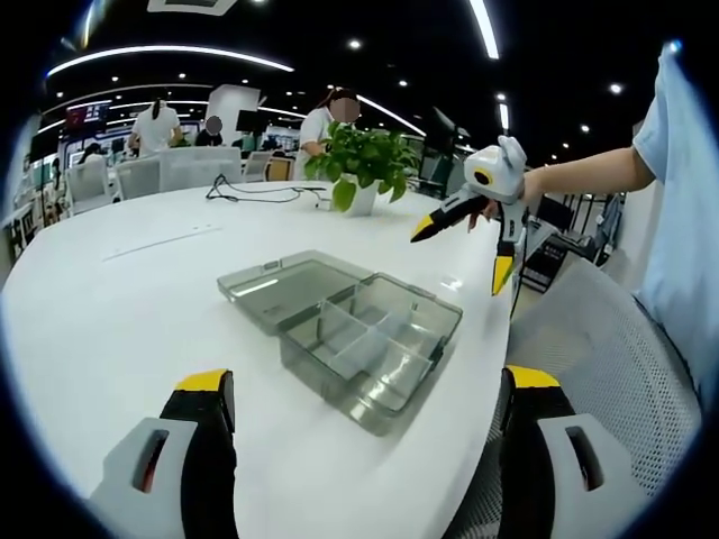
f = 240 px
<question>depth check: the box near <370, 336> beyond the point at <239, 221>? Yes or no?</question>
<answer>No</answer>
<question>Need depth of the point at <508, 99> from the camera. I need it in m.</question>
<answer>2.99 metres</answer>
<question>Along the viewing direction, how far away is the point at <371, 227>, in m?</question>
<answer>0.65 metres</answer>
<question>Let me know the depth of the point at <242, 191>. I need it in m.</question>
<answer>0.82 metres</answer>
<question>Judging from the image, how far is the box near <370, 336> from the point at <242, 191>, in m?</question>
<answer>0.88 metres</answer>
<question>Distance of the point at <239, 100> relative to the point at <247, 118>, in m?</question>
<answer>1.97 metres</answer>
<question>Could you estimate how far the point at <239, 100> is from the camera, in m?</question>
<answer>3.84 metres</answer>
